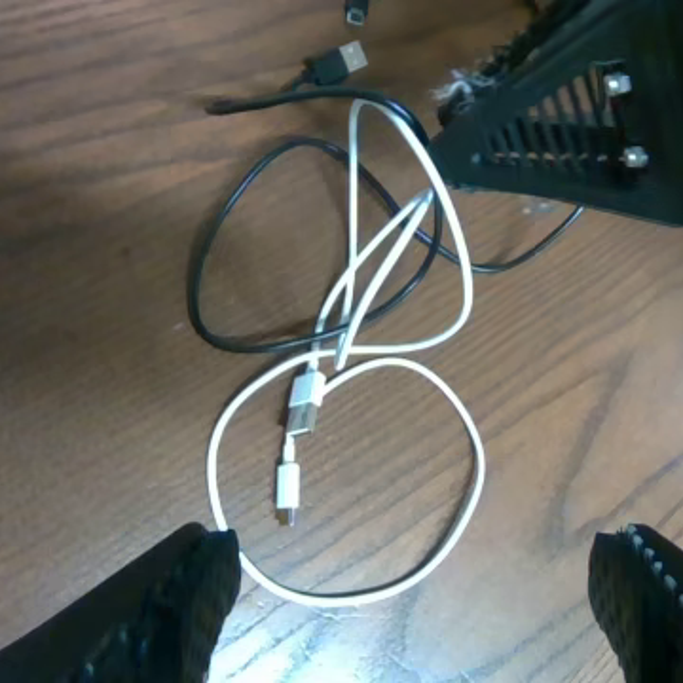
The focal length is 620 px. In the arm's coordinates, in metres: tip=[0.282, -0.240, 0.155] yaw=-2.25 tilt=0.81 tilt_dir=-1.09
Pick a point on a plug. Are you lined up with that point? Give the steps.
Plug: at (310, 382)
Where the gripper would land if it went straight down: (249, 531)
Gap right in the picture ≈ 0.019 m
Gap up in the picture ≈ 0.061 m
Picture right, in the arm's axes = (cos(yaw), sin(yaw)) = (cos(-2.25), sin(-2.25)) = (-0.628, -0.778)
Picture up, in the arm's axes = (-sin(yaw), cos(yaw)) = (0.778, -0.628)
Move = gap right × picture right + gap up × picture up = 0.019 × (-0.628, -0.778) + 0.061 × (0.778, -0.628) = (0.036, -0.053) m
New position = tip + move = (0.282, -0.240) + (0.036, -0.053) = (0.318, -0.293) m
Length of the move = √(0.036² + (-0.053)²) = 0.064 m
Lined up (within 0.02 m)? 0.064 ≥ 0.02, so no
